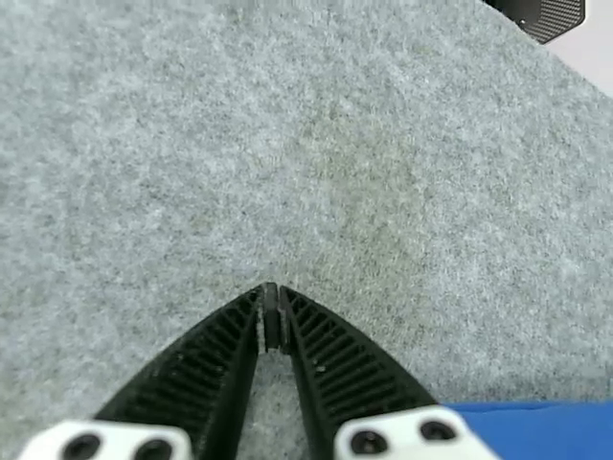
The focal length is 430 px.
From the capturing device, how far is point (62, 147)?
0.131 metres

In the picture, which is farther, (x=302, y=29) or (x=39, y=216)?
(x=302, y=29)

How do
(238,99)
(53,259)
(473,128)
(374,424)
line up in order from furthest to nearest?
(473,128) → (238,99) → (53,259) → (374,424)

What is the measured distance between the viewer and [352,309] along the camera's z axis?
0.497 feet

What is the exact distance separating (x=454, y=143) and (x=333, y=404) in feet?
0.429

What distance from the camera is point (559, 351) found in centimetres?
17.7

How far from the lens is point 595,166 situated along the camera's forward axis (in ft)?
0.665

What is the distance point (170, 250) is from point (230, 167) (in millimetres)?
34

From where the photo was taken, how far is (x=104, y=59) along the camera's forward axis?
0.139 meters

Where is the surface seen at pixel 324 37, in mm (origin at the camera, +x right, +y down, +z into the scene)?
(11, -72, 168)

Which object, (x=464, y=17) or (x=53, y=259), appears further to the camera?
(x=464, y=17)

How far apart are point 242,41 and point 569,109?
0.506 ft

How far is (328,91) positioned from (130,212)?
8.4 centimetres

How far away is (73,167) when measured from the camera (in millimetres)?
131

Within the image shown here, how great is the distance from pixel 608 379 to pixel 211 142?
18.9 centimetres

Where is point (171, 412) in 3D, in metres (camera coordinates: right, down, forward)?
(-0.023, 0.035, 0.081)

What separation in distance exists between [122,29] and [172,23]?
0.055ft

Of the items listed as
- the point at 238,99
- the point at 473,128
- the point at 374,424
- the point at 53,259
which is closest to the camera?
the point at 374,424

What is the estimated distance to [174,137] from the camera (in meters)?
0.142

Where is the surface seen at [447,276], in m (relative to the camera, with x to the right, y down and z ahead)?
(0.058, 0.019, 0.166)

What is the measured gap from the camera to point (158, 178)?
138 mm

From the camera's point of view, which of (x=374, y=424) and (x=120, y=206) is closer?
(x=374, y=424)

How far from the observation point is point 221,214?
143 mm
